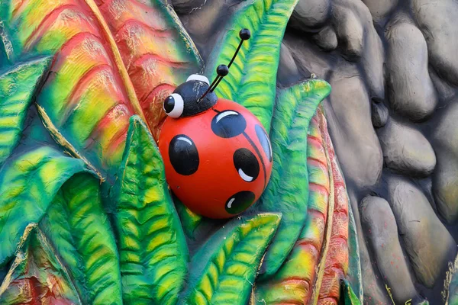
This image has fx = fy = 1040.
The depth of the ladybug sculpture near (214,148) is 1.59 meters.
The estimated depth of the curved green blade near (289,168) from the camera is 1.80 meters.
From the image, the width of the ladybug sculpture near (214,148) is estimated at 0.23 meters.
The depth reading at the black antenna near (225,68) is 1.58 meters.
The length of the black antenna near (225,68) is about 0.14 meters.
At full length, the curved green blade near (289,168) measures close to 0.34 meters.
